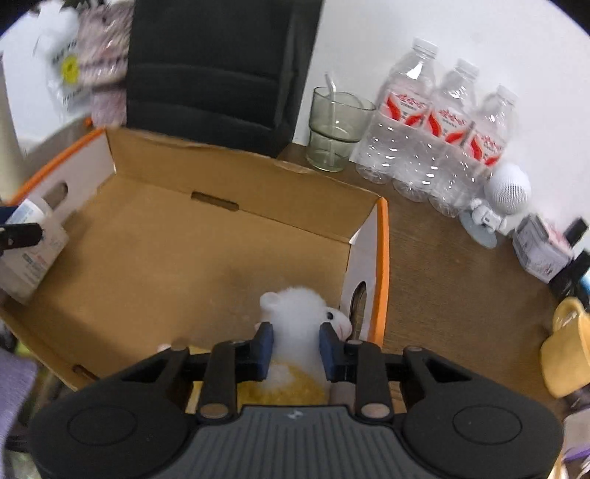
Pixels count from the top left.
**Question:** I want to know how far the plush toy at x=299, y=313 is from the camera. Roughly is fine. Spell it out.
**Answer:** six inches

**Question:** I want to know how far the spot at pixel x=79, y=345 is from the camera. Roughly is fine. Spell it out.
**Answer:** six inches

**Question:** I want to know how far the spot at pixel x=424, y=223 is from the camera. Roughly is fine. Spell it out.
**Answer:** fourteen inches

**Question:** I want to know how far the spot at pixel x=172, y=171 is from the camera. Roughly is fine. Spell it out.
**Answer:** eleven inches

